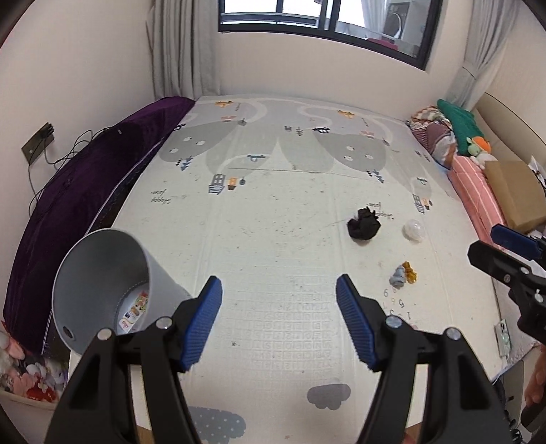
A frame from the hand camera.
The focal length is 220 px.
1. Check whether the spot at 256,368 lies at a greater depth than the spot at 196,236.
no
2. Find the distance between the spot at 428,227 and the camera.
Approximately 70.4 cm.
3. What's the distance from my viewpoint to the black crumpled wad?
I'd say 61.2 cm.
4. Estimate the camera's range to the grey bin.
37.6 cm.
